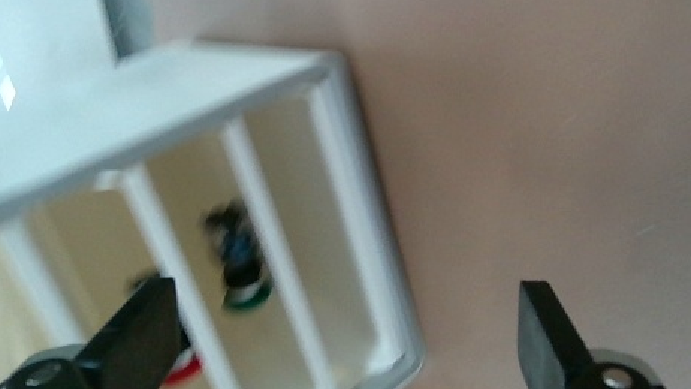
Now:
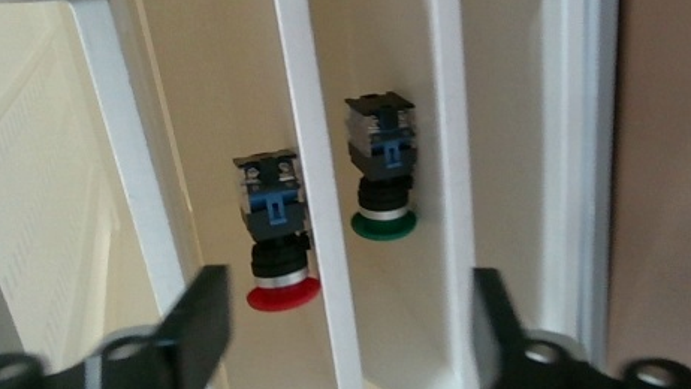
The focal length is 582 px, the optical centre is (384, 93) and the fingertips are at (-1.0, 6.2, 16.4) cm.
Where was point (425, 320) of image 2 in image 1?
[294, 357]
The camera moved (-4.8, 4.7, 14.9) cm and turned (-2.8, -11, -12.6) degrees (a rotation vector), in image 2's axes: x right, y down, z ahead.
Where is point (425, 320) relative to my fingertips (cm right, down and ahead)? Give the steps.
Match in image 1: (294, 357)
Lens distortion: small
Without the rotation = (294, 357) rotated by (2.8, 11, 12.6) degrees = (356, 306)
Shift in x = 356 - 425 = -69 px
Pixels from centre = 356 - 384 = -28 px
Depth = (focal length × move right - pixels from centre × move ahead) / shift = (582 × (-4.8) - (-28) × 14.9) / (-69) = (-2793.6 - (-417.2)) / (-69) = -2376.4 / (-69) = 34.4 cm
Right of the camera = (x - centre x) × depth / focal length = (425 - 384) × 34.4 / 582 = 2.4 cm
Down from the camera = (y - centre y) × depth / focal length = (320 - 93) × 34.4 / 582 = 13.4 cm
From the fingertips = (right, down, depth) - fingertips = (2.4, 13.4, 34.4) - (-1.0, 6.2, 16.4) = (3.4, 7.2, 18.0) cm
If I closed now, would that point be between the fingertips? no
